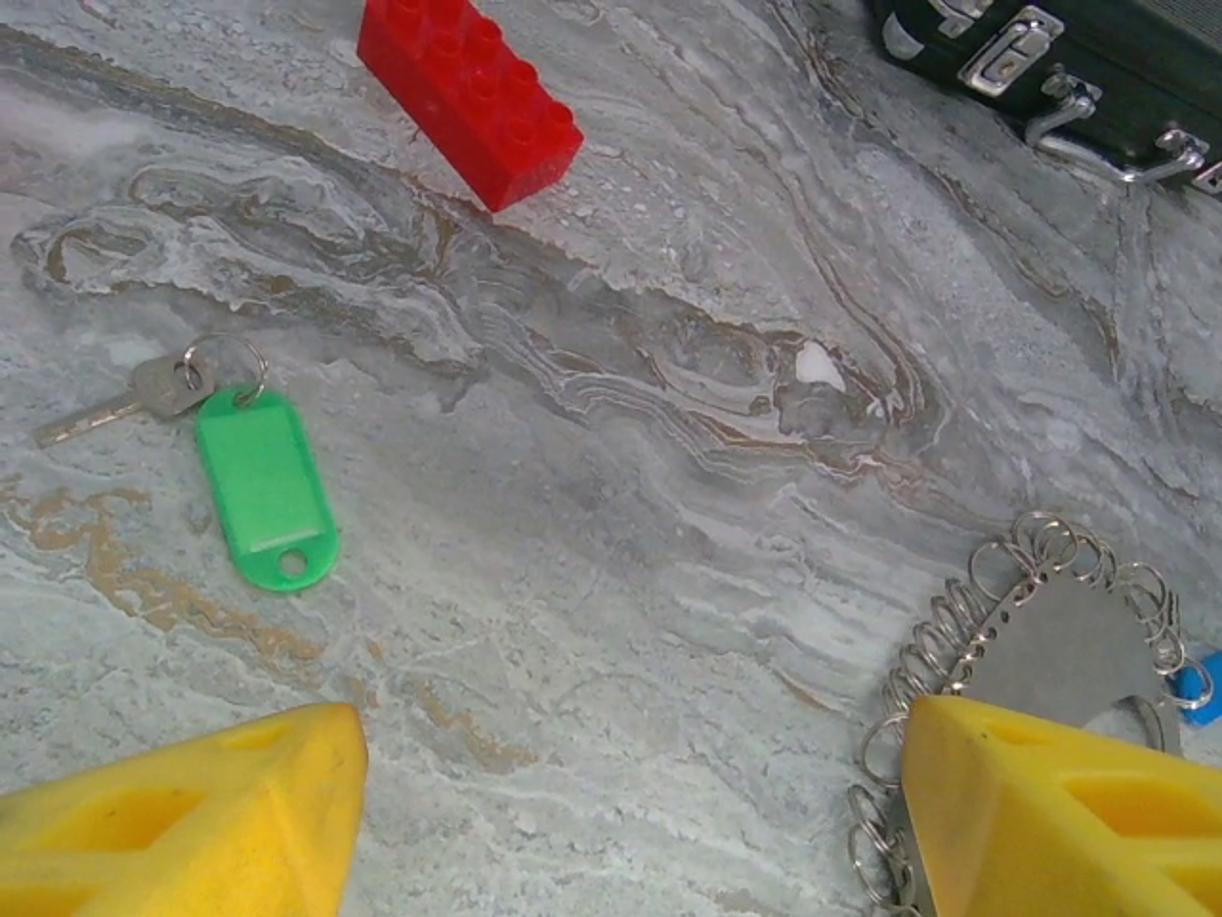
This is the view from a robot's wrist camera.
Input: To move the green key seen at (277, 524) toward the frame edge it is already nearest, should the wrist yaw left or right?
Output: right
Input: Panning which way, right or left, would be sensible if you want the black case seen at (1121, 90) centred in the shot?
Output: right
